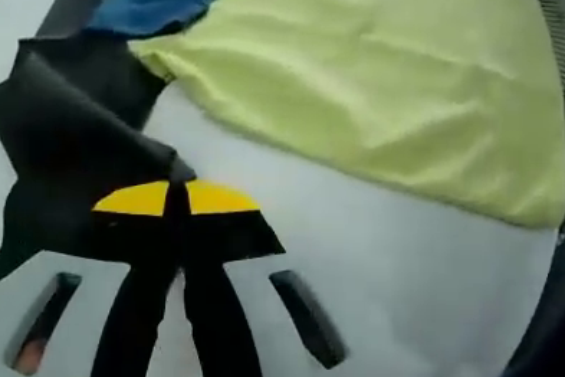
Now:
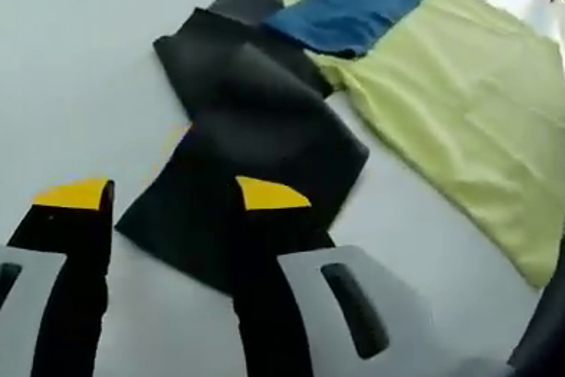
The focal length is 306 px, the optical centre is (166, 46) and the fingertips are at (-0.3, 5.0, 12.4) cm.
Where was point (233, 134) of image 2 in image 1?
[44, 199]
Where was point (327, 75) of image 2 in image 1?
[151, 67]
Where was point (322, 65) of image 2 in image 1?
[142, 56]
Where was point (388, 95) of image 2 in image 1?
[237, 62]
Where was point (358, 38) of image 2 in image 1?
out of view
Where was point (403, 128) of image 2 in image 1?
[265, 103]
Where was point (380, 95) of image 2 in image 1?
[224, 67]
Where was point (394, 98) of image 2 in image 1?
[246, 63]
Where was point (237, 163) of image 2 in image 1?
[47, 233]
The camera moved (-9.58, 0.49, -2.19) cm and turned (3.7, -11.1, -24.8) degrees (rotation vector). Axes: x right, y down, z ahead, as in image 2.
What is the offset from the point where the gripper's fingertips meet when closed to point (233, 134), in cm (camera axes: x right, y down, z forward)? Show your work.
Match in image 1: (44, 199)
Lens distortion: too large to triangulate
Depth by eye ≈ 16.2 cm
Right of the camera ≈ 3.7 cm
Down from the camera ≈ 4.9 cm
Offset = (right, down, depth) - fingertips = (3.7, 4.9, 16.2) - (-0.3, 5.0, 12.4) = (4.0, -0.1, 3.8) cm
Between the fingers? no
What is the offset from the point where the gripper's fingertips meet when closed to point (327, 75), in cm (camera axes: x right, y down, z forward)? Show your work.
Match in image 1: (151, 67)
Lens distortion: too large to triangulate
Depth by eye ≈ 19.3 cm
Right of the camera ≈ 11.2 cm
Down from the camera ≈ 2.0 cm
Offset = (right, down, depth) - fingertips = (11.2, 2.0, 19.3) - (-0.3, 5.0, 12.4) = (11.5, -3.0, 6.9) cm
Between the fingers? no
